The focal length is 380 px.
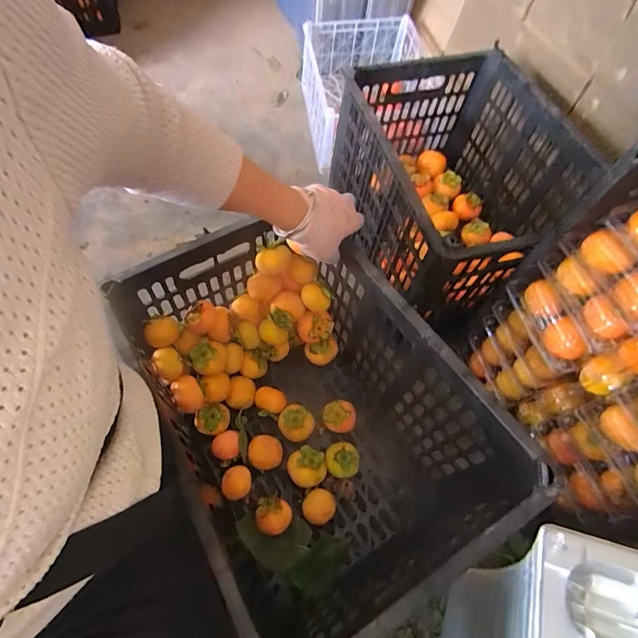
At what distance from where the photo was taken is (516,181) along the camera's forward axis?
909 mm

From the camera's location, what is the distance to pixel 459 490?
619 millimetres

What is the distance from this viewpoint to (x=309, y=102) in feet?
4.088

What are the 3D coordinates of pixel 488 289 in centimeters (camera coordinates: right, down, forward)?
(29.7, -5.2, 72.6)

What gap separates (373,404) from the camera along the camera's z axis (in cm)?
72.1

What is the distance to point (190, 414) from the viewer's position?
63.8 cm

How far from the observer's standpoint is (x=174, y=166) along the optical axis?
336 millimetres

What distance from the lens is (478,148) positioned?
0.982 m

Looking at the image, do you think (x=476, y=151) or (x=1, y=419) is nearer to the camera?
(x=1, y=419)

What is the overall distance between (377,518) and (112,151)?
2.024ft

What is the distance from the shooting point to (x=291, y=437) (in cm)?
63.7

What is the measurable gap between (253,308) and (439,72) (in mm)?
649

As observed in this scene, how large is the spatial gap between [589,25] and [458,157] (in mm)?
336

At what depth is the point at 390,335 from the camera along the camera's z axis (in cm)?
55.1

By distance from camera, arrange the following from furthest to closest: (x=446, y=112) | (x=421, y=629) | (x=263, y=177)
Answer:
(x=446, y=112) > (x=421, y=629) > (x=263, y=177)

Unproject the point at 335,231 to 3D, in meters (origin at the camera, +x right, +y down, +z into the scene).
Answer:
(0.016, -0.109, 0.485)

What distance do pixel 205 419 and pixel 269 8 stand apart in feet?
5.399

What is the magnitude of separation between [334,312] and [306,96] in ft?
2.982

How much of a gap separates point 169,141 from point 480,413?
433 mm

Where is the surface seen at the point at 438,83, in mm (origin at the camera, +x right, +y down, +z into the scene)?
(252, -517, 883)

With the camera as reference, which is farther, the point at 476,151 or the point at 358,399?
the point at 476,151

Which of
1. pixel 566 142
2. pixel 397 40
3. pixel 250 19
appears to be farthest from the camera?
pixel 250 19

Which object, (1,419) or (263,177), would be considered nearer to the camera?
(1,419)
